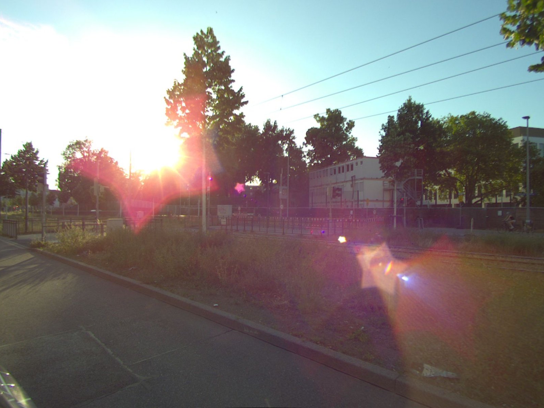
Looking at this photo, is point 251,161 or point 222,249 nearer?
point 222,249

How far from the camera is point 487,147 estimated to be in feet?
182

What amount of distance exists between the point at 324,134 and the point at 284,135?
17.0m

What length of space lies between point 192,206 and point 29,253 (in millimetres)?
66067

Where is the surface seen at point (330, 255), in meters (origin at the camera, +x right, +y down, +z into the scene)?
(1.59, 1.34, 9.17)

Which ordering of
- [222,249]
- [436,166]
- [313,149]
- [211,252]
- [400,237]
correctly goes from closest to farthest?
[222,249], [211,252], [400,237], [436,166], [313,149]

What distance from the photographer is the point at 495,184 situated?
67424 millimetres

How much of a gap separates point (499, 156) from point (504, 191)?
11133 mm

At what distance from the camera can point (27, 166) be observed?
67.9ft

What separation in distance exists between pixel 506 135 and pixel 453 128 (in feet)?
28.3

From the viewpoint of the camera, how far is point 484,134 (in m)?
54.4

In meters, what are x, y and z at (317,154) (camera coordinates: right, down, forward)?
(8.98, -9.53, 66.91)

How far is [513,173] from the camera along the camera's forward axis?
185 ft

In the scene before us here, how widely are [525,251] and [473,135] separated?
51.1 meters

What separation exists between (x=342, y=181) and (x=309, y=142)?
76.0ft

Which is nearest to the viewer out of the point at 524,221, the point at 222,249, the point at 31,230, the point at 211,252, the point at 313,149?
the point at 222,249

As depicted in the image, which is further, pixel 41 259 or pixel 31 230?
pixel 31 230

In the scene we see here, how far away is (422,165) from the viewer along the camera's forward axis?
51383mm

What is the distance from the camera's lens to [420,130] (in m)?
50.2

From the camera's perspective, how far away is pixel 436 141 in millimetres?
50503

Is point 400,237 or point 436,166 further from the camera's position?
point 436,166

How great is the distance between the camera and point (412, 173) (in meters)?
17.5

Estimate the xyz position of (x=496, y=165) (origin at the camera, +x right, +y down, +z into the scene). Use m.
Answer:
(35.58, -5.90, 54.36)
